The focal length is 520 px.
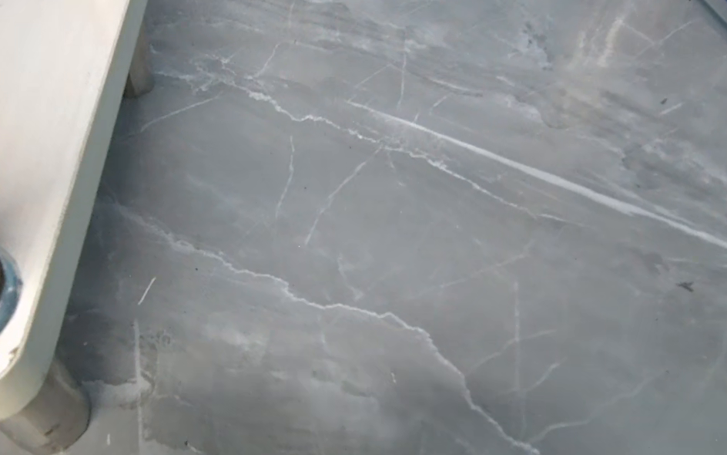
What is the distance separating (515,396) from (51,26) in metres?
0.196

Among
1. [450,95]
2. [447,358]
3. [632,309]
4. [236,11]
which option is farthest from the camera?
[236,11]

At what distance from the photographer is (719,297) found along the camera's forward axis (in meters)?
0.214

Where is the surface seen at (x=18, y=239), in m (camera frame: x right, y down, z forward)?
(-0.085, 0.003, 0.113)

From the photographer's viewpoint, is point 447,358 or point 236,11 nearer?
point 447,358

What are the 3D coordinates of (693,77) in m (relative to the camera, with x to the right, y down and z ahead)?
(0.151, -0.068, 0.287)

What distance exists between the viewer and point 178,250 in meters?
0.194

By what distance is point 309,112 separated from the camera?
0.247m

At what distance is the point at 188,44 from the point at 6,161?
0.162 meters

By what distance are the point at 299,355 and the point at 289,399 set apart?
0.57 inches

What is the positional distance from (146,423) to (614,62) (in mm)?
268

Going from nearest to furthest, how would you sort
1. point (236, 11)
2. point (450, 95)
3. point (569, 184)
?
point (569, 184) → point (450, 95) → point (236, 11)

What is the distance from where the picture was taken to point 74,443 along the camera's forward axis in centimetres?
14.9

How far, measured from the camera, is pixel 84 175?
0.131 meters

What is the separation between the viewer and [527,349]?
0.191 metres

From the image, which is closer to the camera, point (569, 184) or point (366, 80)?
point (569, 184)

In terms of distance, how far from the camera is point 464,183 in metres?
0.232

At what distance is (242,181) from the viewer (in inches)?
8.57

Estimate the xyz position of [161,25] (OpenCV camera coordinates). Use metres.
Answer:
(-0.116, -0.109, 0.277)

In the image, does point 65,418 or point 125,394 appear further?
point 125,394

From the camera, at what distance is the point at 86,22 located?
166 millimetres

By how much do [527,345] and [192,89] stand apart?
18.1cm

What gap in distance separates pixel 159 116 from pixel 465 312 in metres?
0.158
